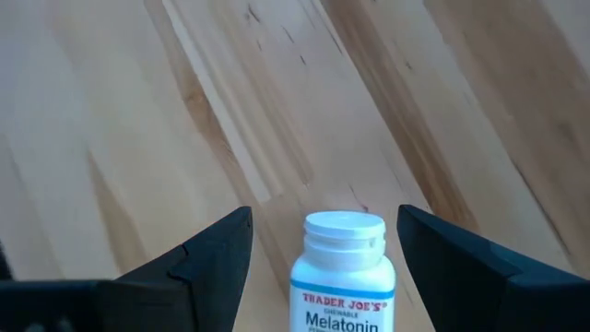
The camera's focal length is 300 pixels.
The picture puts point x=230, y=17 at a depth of 18 cm.
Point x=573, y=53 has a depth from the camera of 13 cm.
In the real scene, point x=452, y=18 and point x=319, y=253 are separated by 13 cm, point to point.
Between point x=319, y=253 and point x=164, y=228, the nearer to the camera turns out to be point x=319, y=253.
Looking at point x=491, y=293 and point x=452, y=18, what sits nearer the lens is point x=491, y=293.
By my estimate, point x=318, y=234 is 13 cm from the camera.
